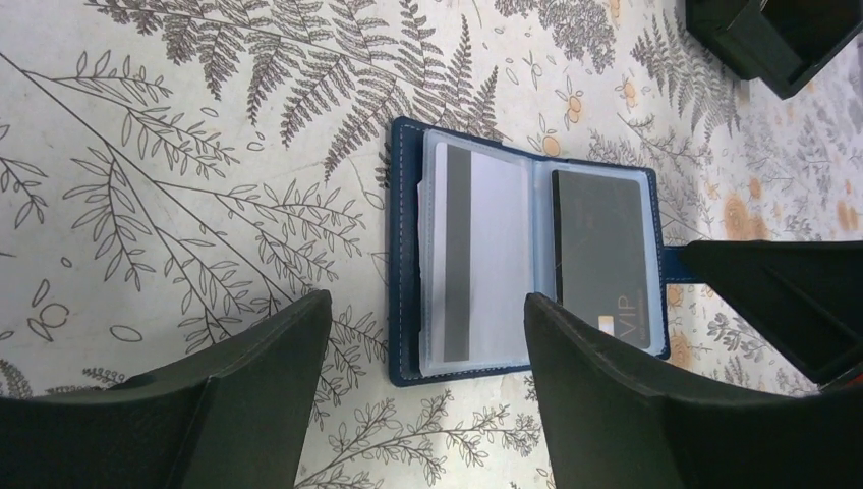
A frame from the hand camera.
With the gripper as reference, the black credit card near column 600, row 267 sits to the right.
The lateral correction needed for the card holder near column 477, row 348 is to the right.
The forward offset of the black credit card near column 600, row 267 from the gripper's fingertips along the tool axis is 5 cm.
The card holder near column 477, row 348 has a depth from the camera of 17 cm.
